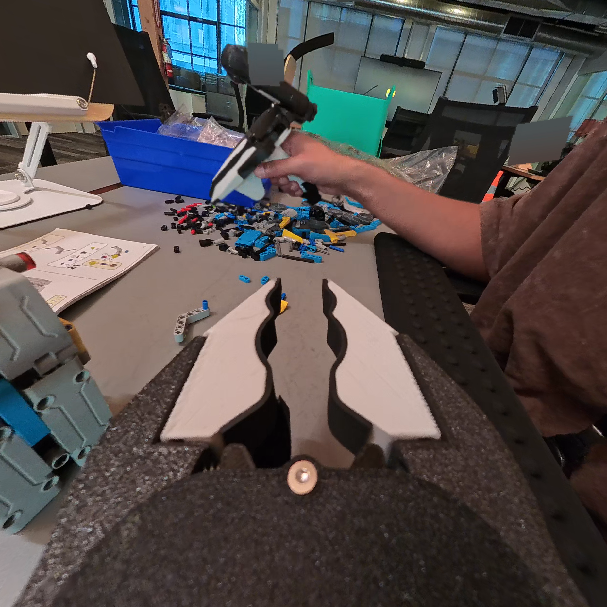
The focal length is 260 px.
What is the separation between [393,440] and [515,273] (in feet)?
1.19

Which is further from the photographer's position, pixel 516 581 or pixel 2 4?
pixel 2 4

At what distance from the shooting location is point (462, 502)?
0.156 ft

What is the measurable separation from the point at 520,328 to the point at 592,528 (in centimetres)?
16.7

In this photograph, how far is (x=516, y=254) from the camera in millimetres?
332

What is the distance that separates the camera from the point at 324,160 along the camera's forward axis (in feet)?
1.26

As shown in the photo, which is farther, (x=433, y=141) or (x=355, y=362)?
(x=433, y=141)

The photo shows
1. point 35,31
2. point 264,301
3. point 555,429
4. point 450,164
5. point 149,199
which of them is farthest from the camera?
point 450,164

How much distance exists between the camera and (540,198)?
333 millimetres

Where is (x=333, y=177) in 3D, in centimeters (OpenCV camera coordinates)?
(4.5, -18.9, 39.5)

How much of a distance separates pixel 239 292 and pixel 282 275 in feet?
0.22

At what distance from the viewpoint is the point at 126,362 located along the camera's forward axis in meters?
0.21

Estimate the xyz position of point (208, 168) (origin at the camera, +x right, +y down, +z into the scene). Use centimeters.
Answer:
(-17.8, -25.1, 49.4)

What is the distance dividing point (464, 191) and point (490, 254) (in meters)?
0.98

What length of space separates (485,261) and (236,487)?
50.5cm

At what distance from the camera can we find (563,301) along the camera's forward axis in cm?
23.1

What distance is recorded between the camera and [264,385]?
2.95 inches

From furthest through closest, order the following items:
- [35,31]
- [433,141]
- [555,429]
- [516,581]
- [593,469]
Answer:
[433,141], [35,31], [555,429], [593,469], [516,581]

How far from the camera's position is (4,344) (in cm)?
9.8

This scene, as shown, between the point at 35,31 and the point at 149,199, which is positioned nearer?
the point at 35,31

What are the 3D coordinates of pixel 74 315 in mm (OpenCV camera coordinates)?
(-207, 11, 239)

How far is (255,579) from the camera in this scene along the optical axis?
3.9 centimetres

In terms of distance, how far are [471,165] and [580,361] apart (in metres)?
1.29
